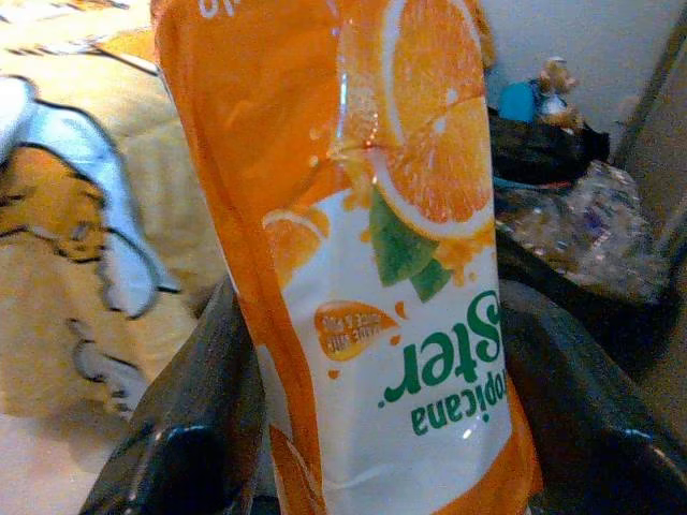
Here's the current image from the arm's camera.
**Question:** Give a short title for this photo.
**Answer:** Upside-Down Tropicana Package in Gripper

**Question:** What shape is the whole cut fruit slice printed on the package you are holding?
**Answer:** Round

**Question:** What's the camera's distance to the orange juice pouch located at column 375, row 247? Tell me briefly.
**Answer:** Looks like 0.060 m.

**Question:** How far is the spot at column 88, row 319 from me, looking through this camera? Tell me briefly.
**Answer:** The camera is 0.504 m from the spot at column 88, row 319.

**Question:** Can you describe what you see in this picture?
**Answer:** An upside-down orange and white Tropicana package with orange slices on it is held up close between dark gripper fingers, with a yellow cartoon-print fabric on the left and some cluttered items in the background on the right.

